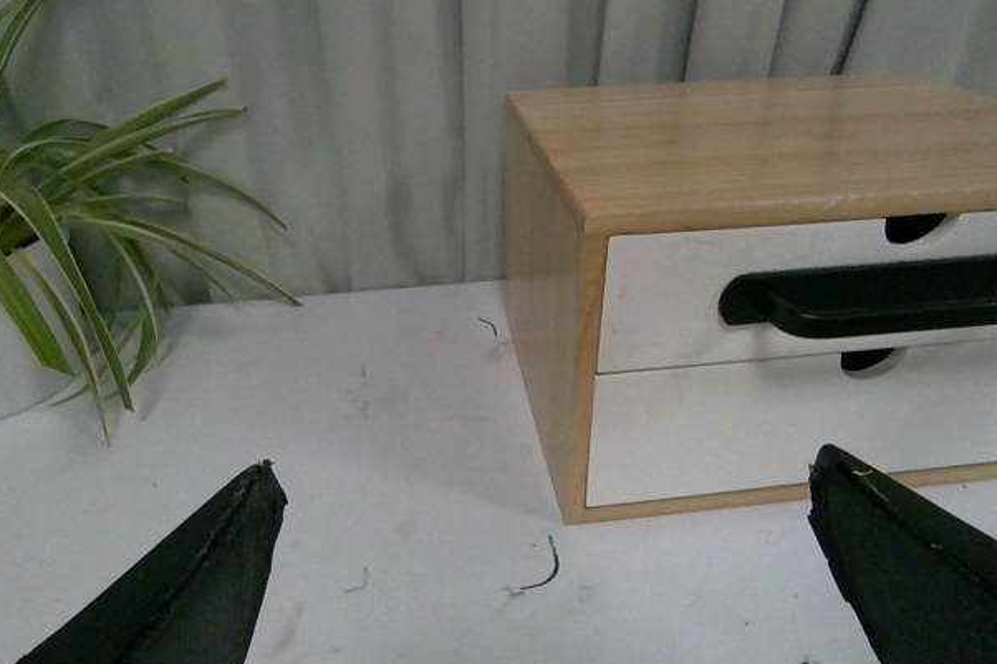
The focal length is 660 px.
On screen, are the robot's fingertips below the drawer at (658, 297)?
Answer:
Yes.
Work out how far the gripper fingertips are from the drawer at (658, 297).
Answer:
9.5 inches, roughly.
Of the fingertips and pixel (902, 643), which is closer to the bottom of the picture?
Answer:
Pixel (902, 643) is closer to the bottom edge than the fingertips.
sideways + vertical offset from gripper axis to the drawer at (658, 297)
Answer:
Shift 3.4 inches right and 3.4 inches down.
